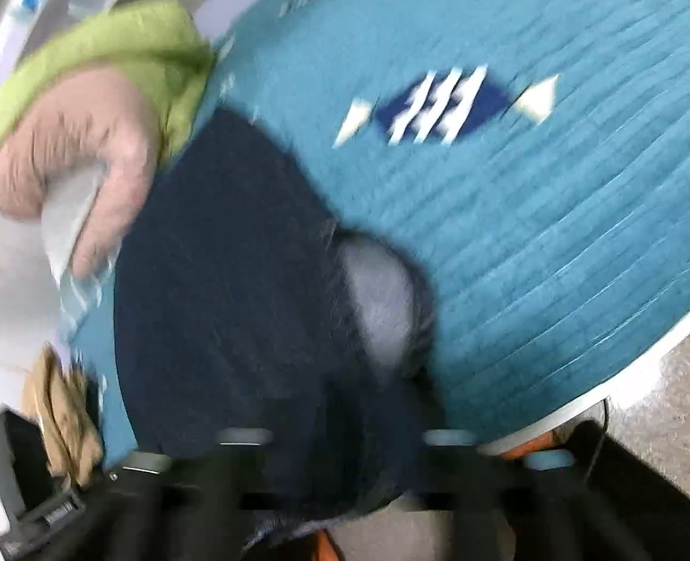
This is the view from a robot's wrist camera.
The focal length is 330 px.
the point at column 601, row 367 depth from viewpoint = 4.4 inches
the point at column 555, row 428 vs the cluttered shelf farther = Not in view
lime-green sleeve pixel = column 174, row 65
